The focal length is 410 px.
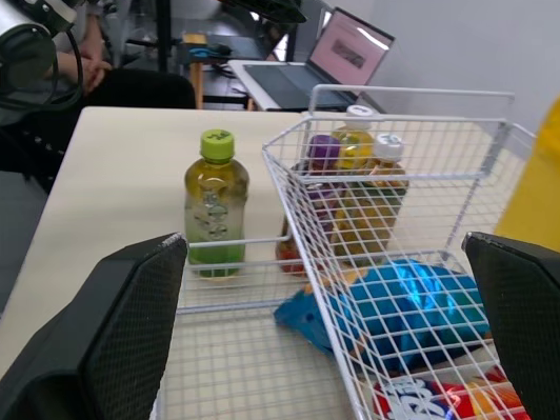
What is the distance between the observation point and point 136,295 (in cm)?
7.1

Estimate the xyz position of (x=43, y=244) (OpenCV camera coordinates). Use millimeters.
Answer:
(-259, 38, 461)

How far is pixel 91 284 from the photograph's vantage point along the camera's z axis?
0.231 feet

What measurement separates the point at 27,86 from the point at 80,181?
22.1 centimetres

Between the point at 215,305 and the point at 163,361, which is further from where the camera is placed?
the point at 215,305

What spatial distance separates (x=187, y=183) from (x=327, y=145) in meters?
0.140

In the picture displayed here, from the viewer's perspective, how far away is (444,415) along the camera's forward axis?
10.05 inches

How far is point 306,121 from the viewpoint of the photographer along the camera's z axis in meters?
0.323

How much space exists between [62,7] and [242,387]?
0.359 m

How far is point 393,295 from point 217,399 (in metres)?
0.169

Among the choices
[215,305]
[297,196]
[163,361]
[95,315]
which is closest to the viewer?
[95,315]

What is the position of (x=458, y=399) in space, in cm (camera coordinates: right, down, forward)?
(11.7, 12.4, 26.4)

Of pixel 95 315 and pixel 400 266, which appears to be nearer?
pixel 95 315

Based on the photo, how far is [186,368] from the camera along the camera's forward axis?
0.365 metres

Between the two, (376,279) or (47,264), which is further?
(47,264)

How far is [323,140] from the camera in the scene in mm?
383

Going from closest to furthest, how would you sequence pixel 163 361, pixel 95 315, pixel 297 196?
1. pixel 95 315
2. pixel 163 361
3. pixel 297 196

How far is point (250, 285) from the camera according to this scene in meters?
0.445

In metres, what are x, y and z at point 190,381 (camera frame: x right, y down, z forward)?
(-0.077, 0.147, 0.356)

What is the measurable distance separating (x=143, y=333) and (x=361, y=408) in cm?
11.0

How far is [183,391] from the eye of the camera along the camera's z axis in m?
0.349

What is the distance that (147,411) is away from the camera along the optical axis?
0.076 m
